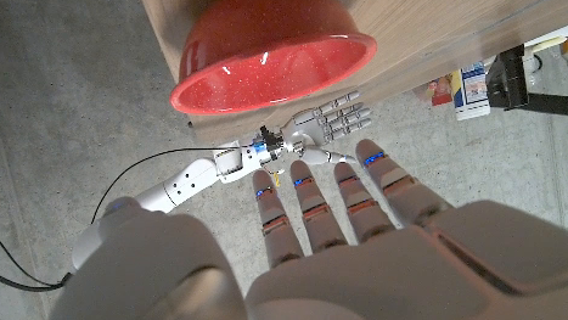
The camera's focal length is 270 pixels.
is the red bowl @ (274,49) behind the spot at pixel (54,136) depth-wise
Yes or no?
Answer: No.
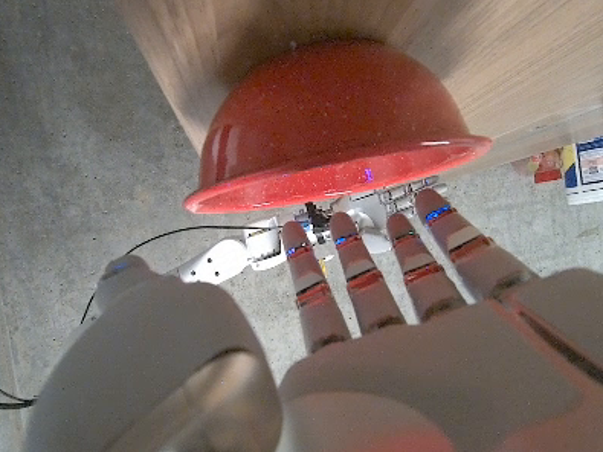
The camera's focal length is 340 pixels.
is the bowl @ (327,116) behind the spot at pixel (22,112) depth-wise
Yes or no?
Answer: No.
